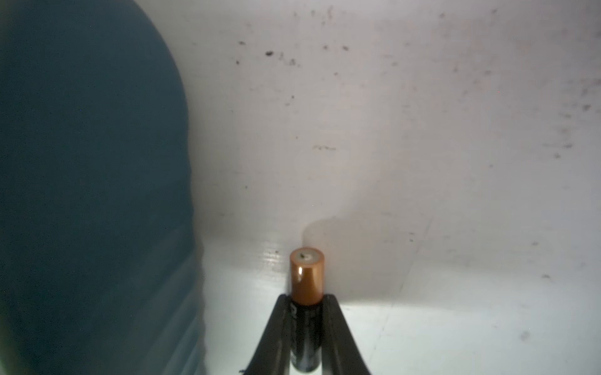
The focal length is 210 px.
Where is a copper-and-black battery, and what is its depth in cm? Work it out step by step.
Pixel: (307, 276)
Endpoints: (290, 309), (322, 309)
Apparent size = 322 - 290 = 32 px
Actual size: about 1.3 cm
Depth = focal length * actual size / apparent size = 210 * 1.3 / 32 = 8.5 cm
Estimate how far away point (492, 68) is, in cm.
6.5
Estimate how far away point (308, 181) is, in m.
0.083
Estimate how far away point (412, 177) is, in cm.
7.8
